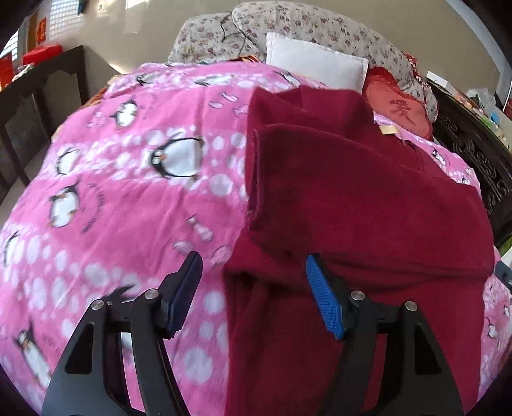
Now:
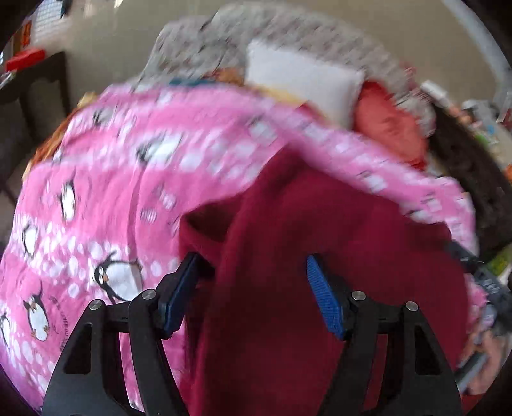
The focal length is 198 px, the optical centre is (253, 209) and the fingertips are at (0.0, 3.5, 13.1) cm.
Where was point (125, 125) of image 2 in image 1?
[174, 76]
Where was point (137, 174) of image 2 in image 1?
[201, 88]
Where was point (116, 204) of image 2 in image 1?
[184, 103]
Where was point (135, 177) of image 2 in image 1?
[200, 89]
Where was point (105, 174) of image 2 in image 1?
[169, 91]
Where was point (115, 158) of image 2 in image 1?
[175, 86]
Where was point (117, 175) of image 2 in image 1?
[180, 91]
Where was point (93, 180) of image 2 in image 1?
[157, 94]
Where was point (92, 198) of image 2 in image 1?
[158, 103]
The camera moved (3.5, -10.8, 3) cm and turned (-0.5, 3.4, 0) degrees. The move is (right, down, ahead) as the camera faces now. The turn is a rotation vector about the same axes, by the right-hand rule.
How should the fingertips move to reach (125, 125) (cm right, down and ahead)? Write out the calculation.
In image 1: (174, 76)
Lens distortion: too large to triangulate
Estimated depth: about 22.8 cm
Right of the camera: about -19.1 cm
Down from the camera: about -12.5 cm
Offset = (right, down, depth) - fingertips = (-19.1, -12.5, 22.8) - (0.0, 3.5, 13.1) = (-19.1, -16.0, 9.7) cm
Between the fingers? no
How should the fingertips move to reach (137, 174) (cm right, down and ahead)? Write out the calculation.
In image 1: (201, 88)
Lens distortion: too large to triangulate
Estimated depth: about 15.4 cm
Right of the camera: about -10.4 cm
Down from the camera: about -3.1 cm
Offset = (right, down, depth) - fingertips = (-10.4, -3.1, 15.4) - (0.0, 3.5, 13.1) = (-10.4, -6.6, 2.3) cm
Between the fingers? no
